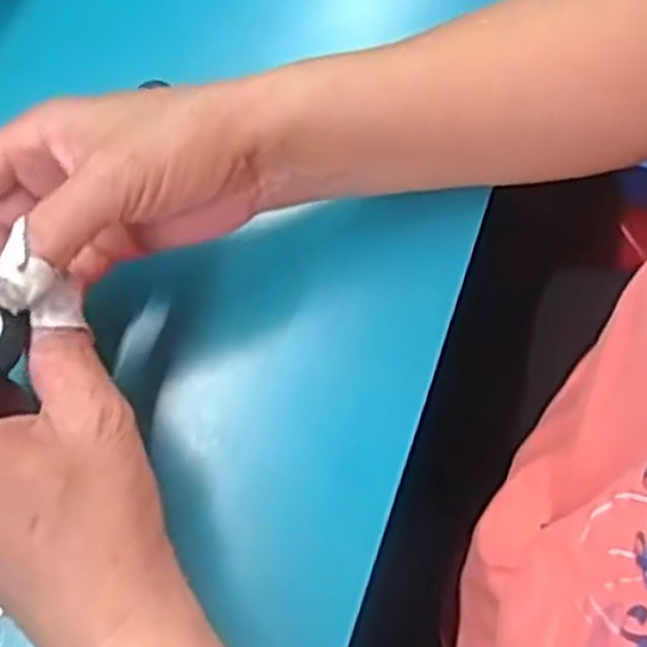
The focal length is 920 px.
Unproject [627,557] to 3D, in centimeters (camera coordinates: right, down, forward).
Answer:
(9.2, 6.9, 28.9)

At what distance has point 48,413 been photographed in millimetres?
324

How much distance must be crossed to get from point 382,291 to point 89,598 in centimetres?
17.6

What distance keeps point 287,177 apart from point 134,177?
64 millimetres

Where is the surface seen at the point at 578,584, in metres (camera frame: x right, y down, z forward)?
(0.084, 0.083, 0.316)

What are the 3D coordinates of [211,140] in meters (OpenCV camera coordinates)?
(-0.041, -0.067, 0.327)

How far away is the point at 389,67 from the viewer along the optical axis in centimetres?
35.4

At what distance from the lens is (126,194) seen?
12.50 inches

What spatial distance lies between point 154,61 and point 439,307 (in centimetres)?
27.4

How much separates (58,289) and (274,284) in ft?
0.409

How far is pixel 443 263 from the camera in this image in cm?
40.7

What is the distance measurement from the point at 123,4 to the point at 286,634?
36.8 cm

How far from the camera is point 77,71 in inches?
21.72

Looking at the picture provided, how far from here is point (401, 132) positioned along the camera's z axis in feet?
1.157

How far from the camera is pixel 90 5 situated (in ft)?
1.756

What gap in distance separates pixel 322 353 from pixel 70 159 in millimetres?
145

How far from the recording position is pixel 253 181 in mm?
349

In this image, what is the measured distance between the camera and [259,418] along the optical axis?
426mm
